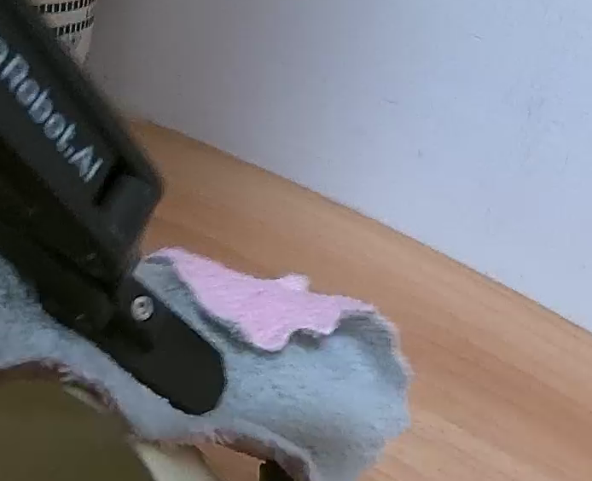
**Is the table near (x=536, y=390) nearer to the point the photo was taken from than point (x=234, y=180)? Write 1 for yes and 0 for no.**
1

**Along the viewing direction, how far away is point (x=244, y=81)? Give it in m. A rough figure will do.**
0.42 m.

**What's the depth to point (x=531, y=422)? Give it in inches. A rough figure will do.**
15 in.

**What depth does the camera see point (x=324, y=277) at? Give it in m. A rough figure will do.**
0.44 m.

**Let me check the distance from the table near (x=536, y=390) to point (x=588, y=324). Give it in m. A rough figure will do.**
0.06 m.

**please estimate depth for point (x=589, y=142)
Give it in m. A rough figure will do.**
0.34 m.

